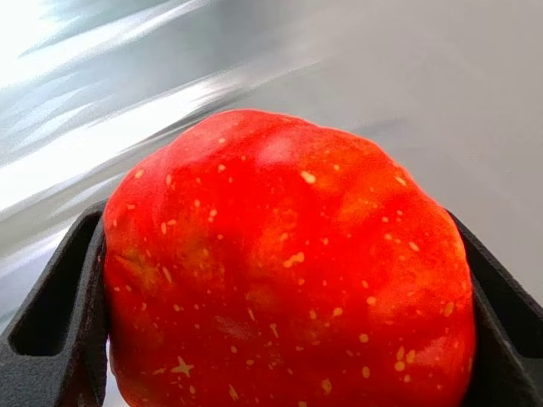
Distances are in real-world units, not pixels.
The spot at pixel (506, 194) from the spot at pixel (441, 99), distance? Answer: 12.4 cm
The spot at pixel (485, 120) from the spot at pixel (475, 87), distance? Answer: 4.3 cm
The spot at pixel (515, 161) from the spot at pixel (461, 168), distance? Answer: 5.8 cm
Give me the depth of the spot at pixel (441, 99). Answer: 54.7 cm
